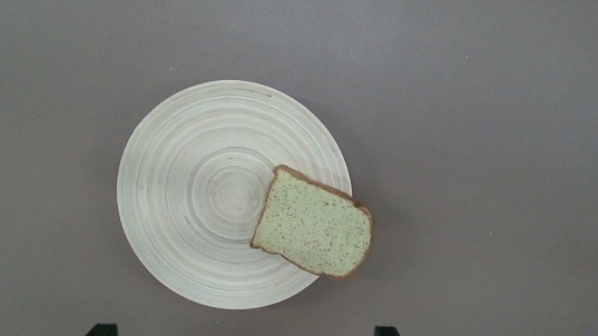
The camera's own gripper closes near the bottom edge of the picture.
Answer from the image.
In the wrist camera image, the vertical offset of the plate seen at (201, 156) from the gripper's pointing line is 4.7 cm up.
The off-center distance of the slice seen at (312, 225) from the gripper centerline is 5.6 cm to the right.
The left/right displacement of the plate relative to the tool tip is 8.6 cm to the left.
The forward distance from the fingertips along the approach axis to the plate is 40.1 cm.
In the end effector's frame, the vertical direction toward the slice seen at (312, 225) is down.
